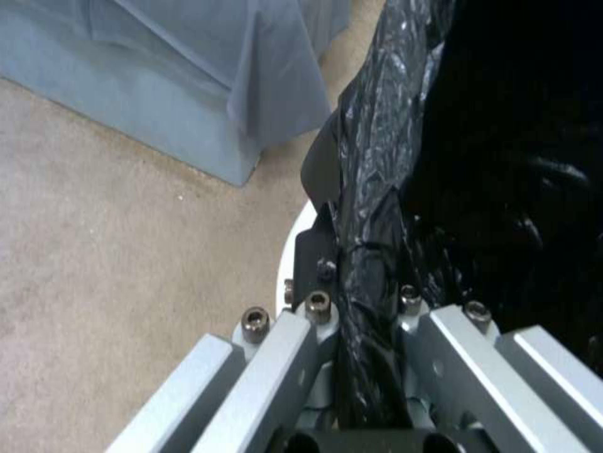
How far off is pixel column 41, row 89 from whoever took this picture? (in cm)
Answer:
58.8 cm
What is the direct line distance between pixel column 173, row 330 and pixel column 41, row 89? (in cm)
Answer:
46.9 cm
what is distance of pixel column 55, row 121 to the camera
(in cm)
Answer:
58.7 cm
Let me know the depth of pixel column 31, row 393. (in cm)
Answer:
38.6 cm
